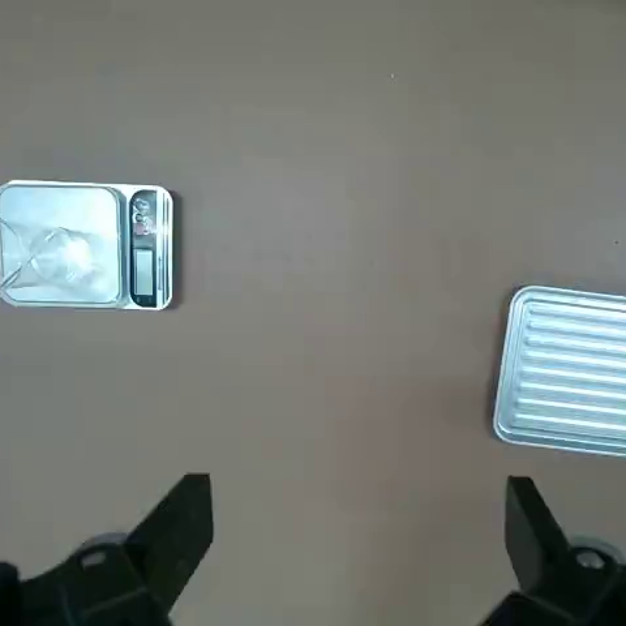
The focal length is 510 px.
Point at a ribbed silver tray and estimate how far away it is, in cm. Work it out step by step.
Pixel: (605, 372)
Opposite edges: (596, 453), (614, 296)
Size in pixels = sqrt((614 - 596)^2 + (453 - 296)^2) = 158 px
True size: about 19.9 cm
Distance = focal length * true size / size in pixels = 510 * 19.9 / 158 = 64.2 cm
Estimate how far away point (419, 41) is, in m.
0.59
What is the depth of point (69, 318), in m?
0.64
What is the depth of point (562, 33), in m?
0.59
